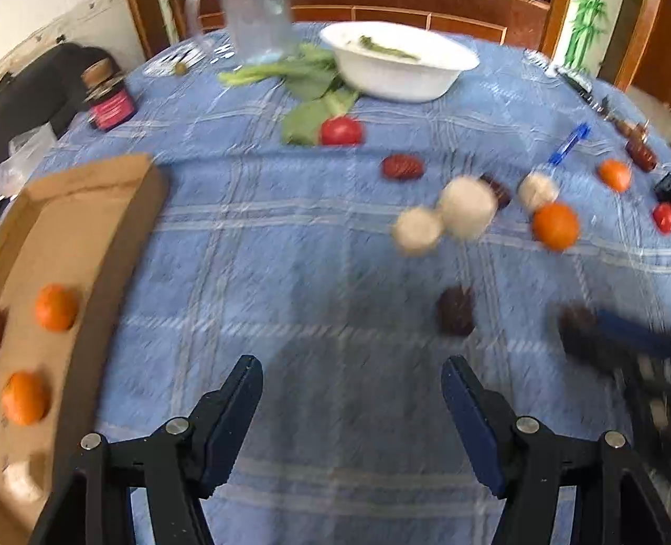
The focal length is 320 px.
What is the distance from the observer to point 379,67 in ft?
0.751

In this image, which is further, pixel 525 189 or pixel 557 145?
pixel 557 145

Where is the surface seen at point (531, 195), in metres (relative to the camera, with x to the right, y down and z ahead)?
(0.134, -0.054, 0.188)

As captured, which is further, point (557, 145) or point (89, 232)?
point (557, 145)

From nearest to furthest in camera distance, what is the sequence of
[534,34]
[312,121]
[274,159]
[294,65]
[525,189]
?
[525,189]
[274,159]
[312,121]
[294,65]
[534,34]

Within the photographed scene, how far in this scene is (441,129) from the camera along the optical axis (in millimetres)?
248

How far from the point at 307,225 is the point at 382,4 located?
784 mm

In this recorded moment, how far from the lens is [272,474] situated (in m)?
0.125

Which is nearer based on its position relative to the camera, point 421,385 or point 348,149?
point 421,385

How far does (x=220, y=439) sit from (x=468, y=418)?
70 mm

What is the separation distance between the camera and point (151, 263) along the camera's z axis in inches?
7.51

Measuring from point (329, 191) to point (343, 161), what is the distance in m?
0.030

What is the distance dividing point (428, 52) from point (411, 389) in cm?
32.9

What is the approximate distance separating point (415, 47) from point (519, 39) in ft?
1.993

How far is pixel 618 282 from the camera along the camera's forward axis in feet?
0.533

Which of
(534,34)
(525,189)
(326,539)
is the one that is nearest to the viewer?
(326,539)

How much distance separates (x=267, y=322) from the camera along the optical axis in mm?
165

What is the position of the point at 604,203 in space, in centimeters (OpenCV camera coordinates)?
(22.1, -5.8, 19.4)

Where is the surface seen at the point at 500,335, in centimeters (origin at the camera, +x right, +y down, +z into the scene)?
(8.8, 3.4, 15.4)

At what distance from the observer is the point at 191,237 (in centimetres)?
19.9

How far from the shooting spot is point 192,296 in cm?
17.6

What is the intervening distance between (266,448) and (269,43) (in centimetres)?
38.0

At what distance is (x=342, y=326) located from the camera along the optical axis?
16.1 cm
